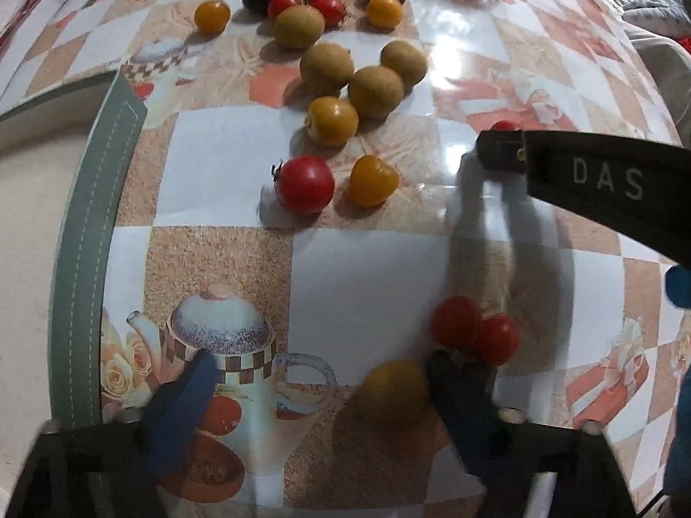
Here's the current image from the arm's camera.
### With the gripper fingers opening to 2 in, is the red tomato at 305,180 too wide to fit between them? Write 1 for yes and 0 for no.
0

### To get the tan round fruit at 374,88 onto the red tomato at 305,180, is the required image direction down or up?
down

